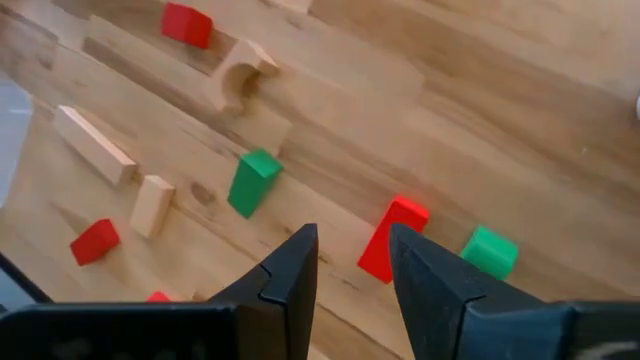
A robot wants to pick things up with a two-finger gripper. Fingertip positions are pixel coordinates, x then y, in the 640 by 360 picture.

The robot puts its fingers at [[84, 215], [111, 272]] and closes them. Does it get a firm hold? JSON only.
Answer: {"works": true}

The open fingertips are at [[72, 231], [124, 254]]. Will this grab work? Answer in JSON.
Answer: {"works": true}

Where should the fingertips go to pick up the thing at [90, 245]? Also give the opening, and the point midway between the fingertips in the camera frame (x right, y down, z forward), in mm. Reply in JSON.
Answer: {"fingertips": [[87, 223], [108, 262]], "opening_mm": 54, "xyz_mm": [-273, 75, 384]}

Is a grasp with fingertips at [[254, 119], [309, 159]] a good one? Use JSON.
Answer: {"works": false, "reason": "misses"}

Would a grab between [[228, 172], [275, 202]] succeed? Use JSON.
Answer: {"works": true}

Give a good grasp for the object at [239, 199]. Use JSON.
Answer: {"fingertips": [[232, 168], [272, 202]]}

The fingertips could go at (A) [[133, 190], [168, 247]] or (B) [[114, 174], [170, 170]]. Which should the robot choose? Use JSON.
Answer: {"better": "A", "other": "slips"}

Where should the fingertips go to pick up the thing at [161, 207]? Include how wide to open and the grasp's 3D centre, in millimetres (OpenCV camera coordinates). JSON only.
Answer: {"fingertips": [[128, 203], [186, 207]], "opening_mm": 82, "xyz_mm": [-185, 27, 350]}

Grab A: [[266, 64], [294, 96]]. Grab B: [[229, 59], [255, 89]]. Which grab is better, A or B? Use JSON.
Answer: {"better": "B", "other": "finger_hits_object"}

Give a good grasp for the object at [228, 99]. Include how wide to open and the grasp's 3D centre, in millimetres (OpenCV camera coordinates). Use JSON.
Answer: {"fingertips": [[212, 68], [288, 86]], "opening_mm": 82, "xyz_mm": [-71, -95, 296]}

